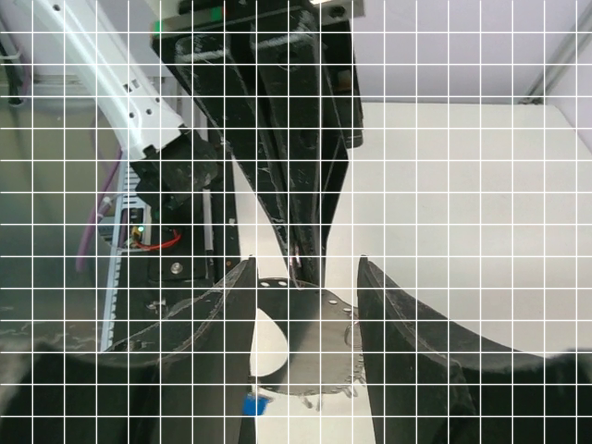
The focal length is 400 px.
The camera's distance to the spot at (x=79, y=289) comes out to 489mm.
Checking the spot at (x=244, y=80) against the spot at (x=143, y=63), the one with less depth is the spot at (x=244, y=80).
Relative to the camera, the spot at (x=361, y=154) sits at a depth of 685mm.
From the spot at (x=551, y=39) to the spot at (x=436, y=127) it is 315mm.
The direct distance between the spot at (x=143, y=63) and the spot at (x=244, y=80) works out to 652mm.
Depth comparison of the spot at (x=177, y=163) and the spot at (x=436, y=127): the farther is the spot at (x=436, y=127).
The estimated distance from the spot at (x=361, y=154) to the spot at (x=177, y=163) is 346mm.
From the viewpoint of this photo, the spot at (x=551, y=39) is 781mm away.
